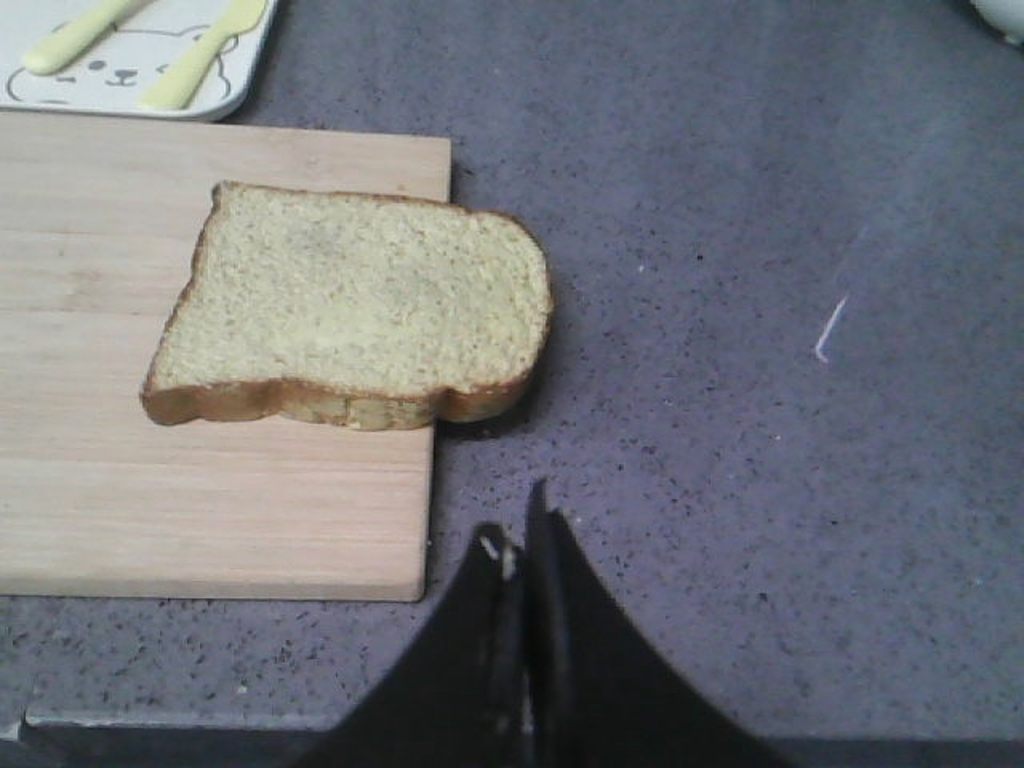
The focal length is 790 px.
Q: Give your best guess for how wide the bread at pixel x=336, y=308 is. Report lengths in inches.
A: 5.6 inches
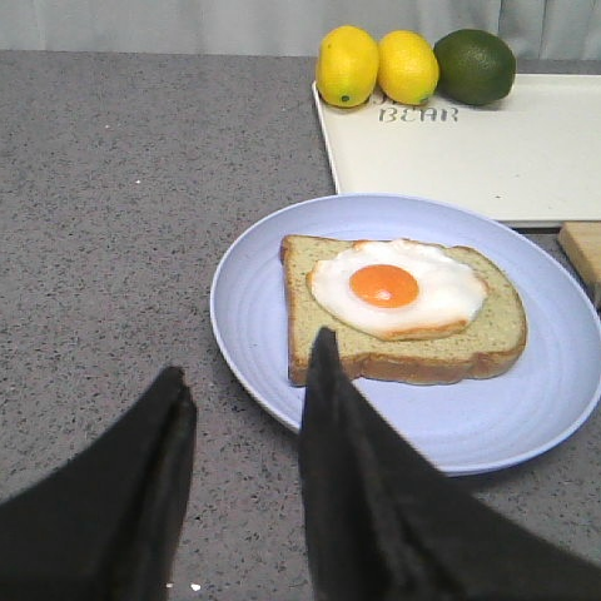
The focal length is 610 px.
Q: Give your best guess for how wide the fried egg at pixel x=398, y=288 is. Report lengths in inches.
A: 4.1 inches
